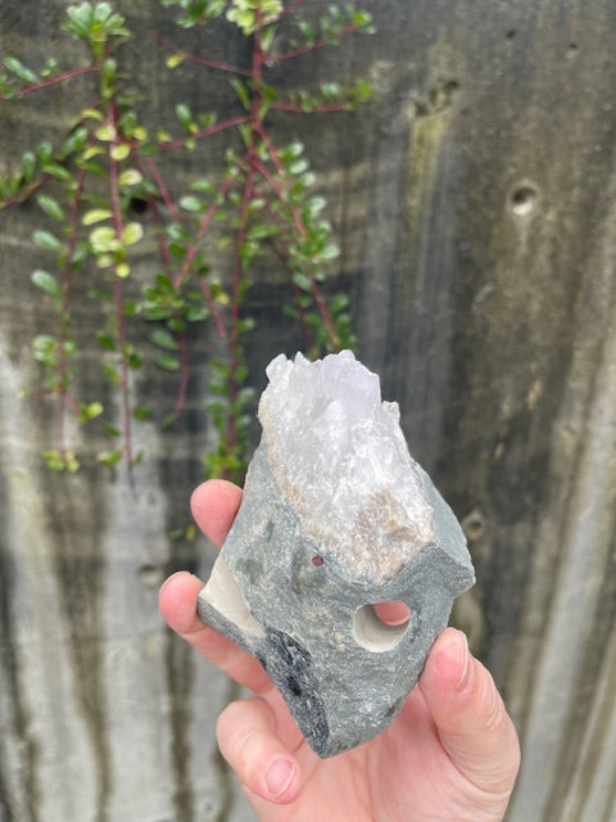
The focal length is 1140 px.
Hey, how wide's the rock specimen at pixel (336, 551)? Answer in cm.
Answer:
Something like 7.6 cm.
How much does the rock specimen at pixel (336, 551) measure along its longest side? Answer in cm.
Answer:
close to 12.0 cm
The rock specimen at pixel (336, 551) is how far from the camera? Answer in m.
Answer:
The rock specimen at pixel (336, 551) sits about 0.337 m away.
